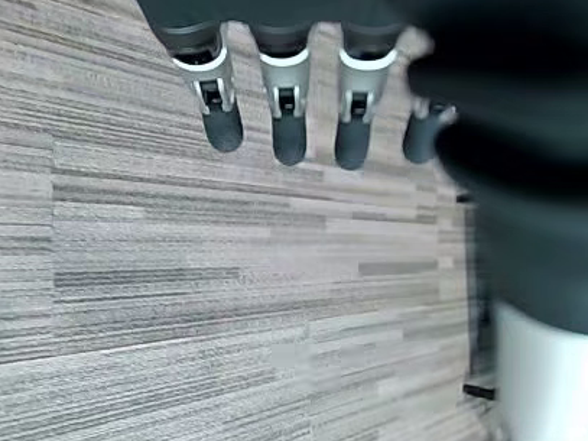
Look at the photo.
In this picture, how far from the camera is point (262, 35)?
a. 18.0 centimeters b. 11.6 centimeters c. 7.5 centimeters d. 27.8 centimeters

b

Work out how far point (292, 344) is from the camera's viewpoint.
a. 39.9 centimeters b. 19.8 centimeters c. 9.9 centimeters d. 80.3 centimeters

d

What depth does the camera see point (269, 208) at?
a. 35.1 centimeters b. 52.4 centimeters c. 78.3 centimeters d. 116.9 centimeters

c

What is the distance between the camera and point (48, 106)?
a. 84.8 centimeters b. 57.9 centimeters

b

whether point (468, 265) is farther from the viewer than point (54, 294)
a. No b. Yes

b

